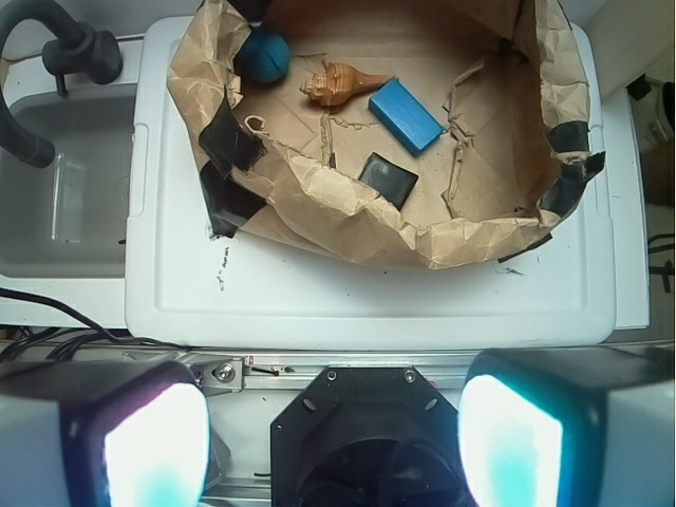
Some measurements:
From this vantage point, how far off is the spot at 486,100? I need it in cm. Roughly is fine.
=> approx. 30cm
From this vantage point, how far off is the spot at 196,213? I need it in cm. Roughly is fine.
=> approx. 30cm
From this vantage point, how far off is the spot at 504,180? I need it in cm. Roughly is fine.
=> approx. 29cm
From this vantage point, how far off is the spot at 412,343? I need it in cm. Roughly is fine.
=> approx. 29cm
From this vantage point, how far off is the spot at 82,99? I need it in cm. Roughly is fine.
=> approx. 34cm
From this vantage point, how far off is the spot at 477,174? I need it in cm. Roughly is fine.
=> approx. 29cm
Could you estimate how far the spot at 508,201 is from the camera? I need it in cm. Roughly is fine.
=> approx. 29cm
